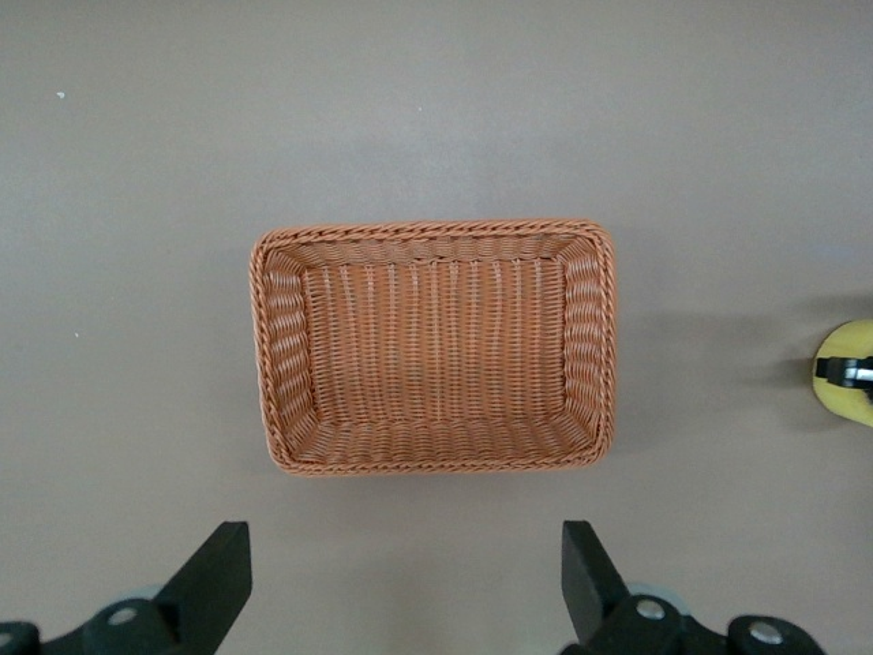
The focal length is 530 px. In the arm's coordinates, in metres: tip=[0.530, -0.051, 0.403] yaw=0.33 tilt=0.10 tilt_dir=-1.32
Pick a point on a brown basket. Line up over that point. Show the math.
Brown basket: at (426, 347)
Going straight down, the gripper lands at: (433, 322)
Offset right in the image ≈ -0.009 m
Offset up in the image ≈ -0.026 m
Image right, in the arm's axes = (cos(yaw), sin(yaw)) = (cos(0.33), sin(0.33)) = (0.946, 0.324)
Image up, in the arm's axes = (-sin(yaw), cos(yaw)) = (-0.324, 0.946)
Move = offset right × image right + offset up × image up = -0.009 × (0.946, 0.324) + (-0.026) × (-0.324, 0.946) = (0.000, -0.028) m
Target = tip + move = (0.530, -0.051) + (0.000, -0.028) = (0.530, -0.079) m
Length of the move = √(0.000² + (-0.028)²) = 0.028 m
Lined up before the move (within 0.02 m)? 0.028 ≥ 0.02, so no
